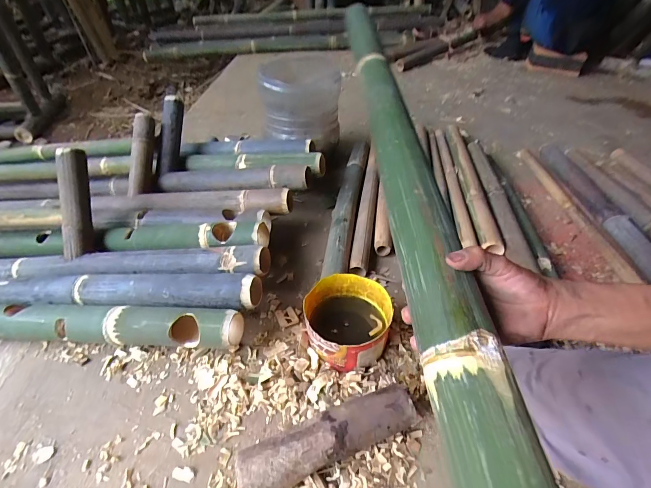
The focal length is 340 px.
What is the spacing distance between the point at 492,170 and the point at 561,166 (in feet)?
0.660

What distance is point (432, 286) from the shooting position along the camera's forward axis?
301 millimetres

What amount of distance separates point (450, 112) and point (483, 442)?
4.068ft

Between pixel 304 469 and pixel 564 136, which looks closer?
pixel 304 469

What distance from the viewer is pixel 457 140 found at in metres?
1.062

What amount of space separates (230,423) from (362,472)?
216 millimetres

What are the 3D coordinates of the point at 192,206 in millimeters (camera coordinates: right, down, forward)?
(-315, -88, 805)

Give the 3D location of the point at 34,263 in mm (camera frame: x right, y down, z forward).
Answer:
(-608, 41, 710)

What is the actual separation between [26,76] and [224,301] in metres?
1.914

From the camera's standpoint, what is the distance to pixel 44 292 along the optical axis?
0.645 m

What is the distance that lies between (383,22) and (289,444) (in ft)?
6.058

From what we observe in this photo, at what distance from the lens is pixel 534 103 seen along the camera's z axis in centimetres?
125.5

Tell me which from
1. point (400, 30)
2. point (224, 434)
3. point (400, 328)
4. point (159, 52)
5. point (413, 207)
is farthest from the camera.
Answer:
point (159, 52)

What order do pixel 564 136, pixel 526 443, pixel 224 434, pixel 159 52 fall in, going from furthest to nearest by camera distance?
pixel 159 52, pixel 564 136, pixel 224 434, pixel 526 443

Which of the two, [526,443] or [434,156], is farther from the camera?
[434,156]

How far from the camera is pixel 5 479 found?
1.587ft

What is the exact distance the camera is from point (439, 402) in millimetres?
255

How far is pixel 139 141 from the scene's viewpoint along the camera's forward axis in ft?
2.912

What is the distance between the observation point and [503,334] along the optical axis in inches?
12.66

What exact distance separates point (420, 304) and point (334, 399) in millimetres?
331

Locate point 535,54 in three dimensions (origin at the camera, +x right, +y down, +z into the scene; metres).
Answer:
(0.872, -0.789, 1.416)

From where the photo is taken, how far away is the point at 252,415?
1.797ft

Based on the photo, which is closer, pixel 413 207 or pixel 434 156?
pixel 413 207
